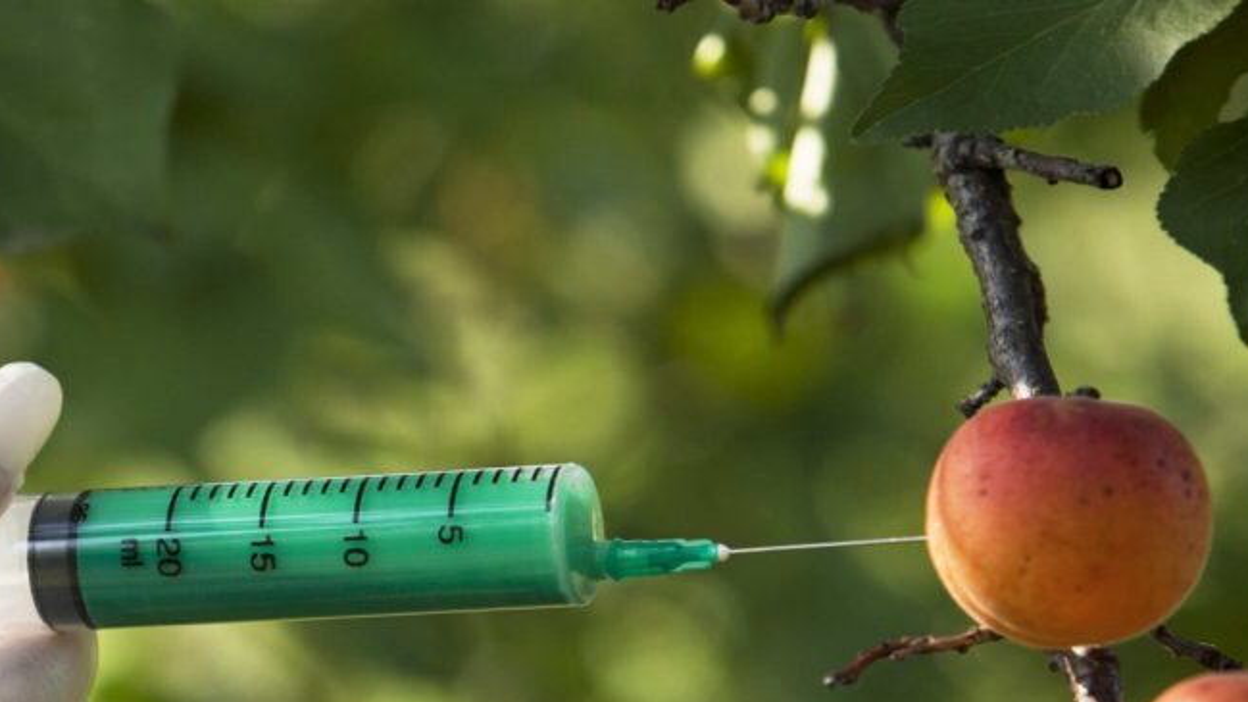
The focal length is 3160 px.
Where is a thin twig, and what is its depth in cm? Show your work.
Position in the image: (1016, 160)
Endpoints: (906, 139), (1122, 179)
Apparent size = √((1122 - 906)² + (179 - 139)²) = 220 px
Real size ≈ 3.2 cm
Distance = focal length × real size / apparent size = 3160 × 3.2 / 220 = 46.0 cm
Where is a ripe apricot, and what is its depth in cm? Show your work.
Position in the image: (1066, 520)
Endpoints: (925, 514), (1210, 526)
Apparent size = √((1210 - 925)² + (526 - 514)²) = 285 px
Real size ≈ 3.8 cm
Distance = focal length × real size / apparent size = 3160 × 3.8 / 285 = 42.1 cm
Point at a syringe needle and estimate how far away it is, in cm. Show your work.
Position in the image: (820, 547)
Endpoints: (720, 552), (923, 539)
Apparent size = √((923 - 720)² + (552 - 539)²) = 203 px
Real size ≈ 3.2 cm
Distance = focal length × real size / apparent size = 3160 × 3.2 / 203 = 49.8 cm
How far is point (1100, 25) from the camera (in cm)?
42.7
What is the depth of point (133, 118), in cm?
61.4
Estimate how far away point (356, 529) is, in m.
0.533
